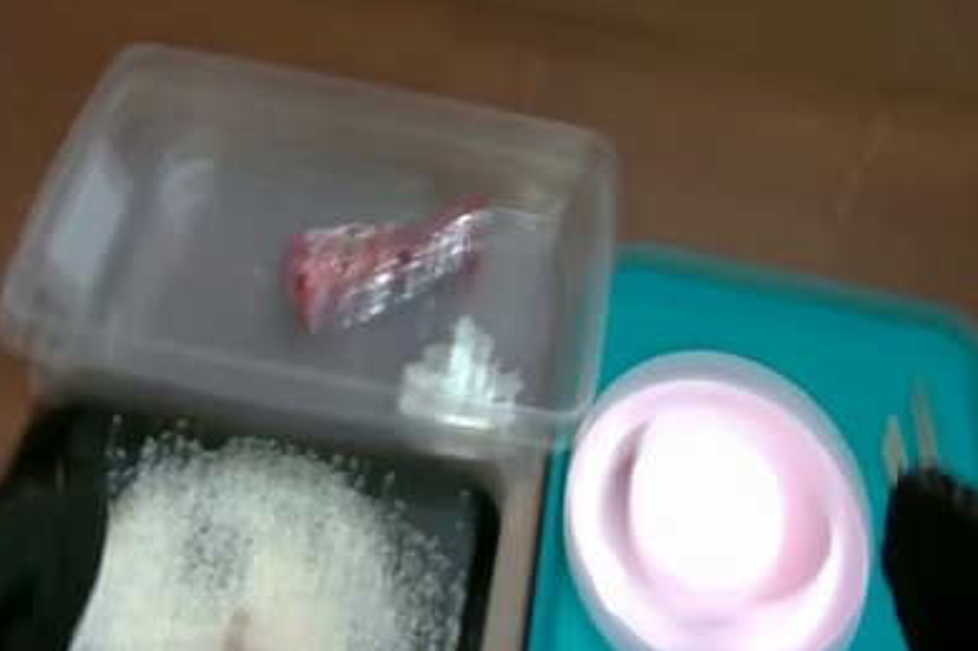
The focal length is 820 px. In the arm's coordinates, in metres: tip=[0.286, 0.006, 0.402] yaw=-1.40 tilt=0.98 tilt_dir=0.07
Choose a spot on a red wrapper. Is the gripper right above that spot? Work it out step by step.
Red wrapper: pixel (363, 265)
Going straight down, the gripper lands at: (385, 626)
Gap right in the image ≈ -0.029 m
Gap up in the image ≈ 0.206 m
Image right, in the arm's axes = (cos(yaw), sin(yaw)) = (cos(-1.40), sin(-1.40)) = (0.170, -0.985)
Image up, in the arm's axes = (-sin(yaw), cos(yaw)) = (0.985, 0.170)
Move = gap right × image right + gap up × image up = -0.029 × (0.170, -0.985) + 0.206 × (0.985, 0.170) = (0.198, 0.064) m
Target = tip + move = (0.286, 0.006) + (0.198, 0.064) = (0.484, 0.070) m
Length of the move = √(0.198² + 0.064²) = 0.208 m
Lined up (within 0.02 m)? 0.208 ≥ 0.02, so no
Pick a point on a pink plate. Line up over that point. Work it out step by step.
Pink plate: pixel (715, 506)
Going straight down, the gripper lands at: (385, 626)
Gap right in the image ≈ 0.193 m
Gap up in the image ≈ 0.066 m
Image right, in the arm's axes = (cos(yaw), sin(yaw)) = (cos(-1.40), sin(-1.40)) = (0.170, -0.985)
Image up, in the arm's axes = (-sin(yaw), cos(yaw)) = (0.985, 0.170)
Move = gap right × image right + gap up × image up = 0.193 × (0.170, -0.985) + 0.066 × (0.985, 0.170) = (0.098, -0.179) m
Target = tip + move = (0.286, 0.006) + (0.098, -0.179) = (0.384, -0.173) m
Length of the move = √(0.098² + (-0.179)²) = 0.204 m
Lined up before the move (within 0.02 m)? 0.204 ≥ 0.02, so no
